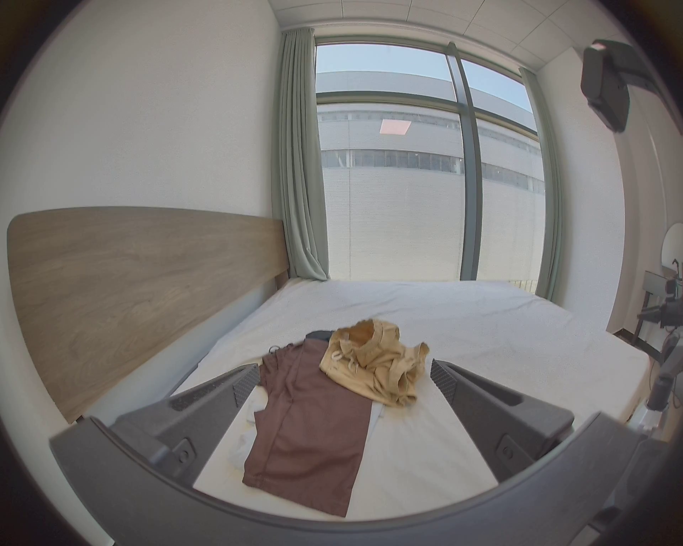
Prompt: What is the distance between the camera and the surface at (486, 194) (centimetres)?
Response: approximately 131cm

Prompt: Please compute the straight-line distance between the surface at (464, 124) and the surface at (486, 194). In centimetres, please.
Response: approximately 72cm

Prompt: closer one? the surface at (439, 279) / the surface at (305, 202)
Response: the surface at (305, 202)

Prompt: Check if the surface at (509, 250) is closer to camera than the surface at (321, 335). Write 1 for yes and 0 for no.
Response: 0

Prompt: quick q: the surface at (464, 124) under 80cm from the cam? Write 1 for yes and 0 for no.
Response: 0

